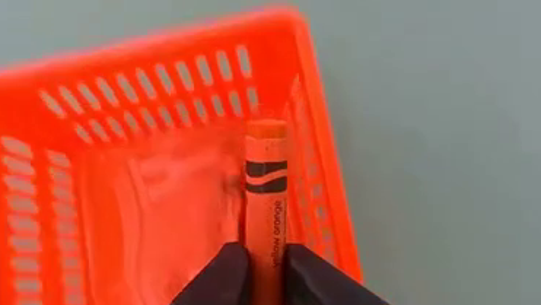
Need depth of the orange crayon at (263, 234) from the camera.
The camera's distance to the orange crayon at (263, 234) comes out to 9.7 centimetres.

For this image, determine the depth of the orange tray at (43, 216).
The distance between the lens and the orange tray at (43, 216) is 16.6 centimetres.

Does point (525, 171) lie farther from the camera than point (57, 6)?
Nope

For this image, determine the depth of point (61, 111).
The distance from the camera to point (61, 111) is 17.3 centimetres.

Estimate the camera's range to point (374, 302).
The image puts point (374, 302) at a depth of 7.6 centimetres.

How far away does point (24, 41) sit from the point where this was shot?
From the lens, point (24, 41) is about 21.7 centimetres away.

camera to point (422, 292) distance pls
The camera sees point (422, 292) at a depth of 18.1 centimetres.

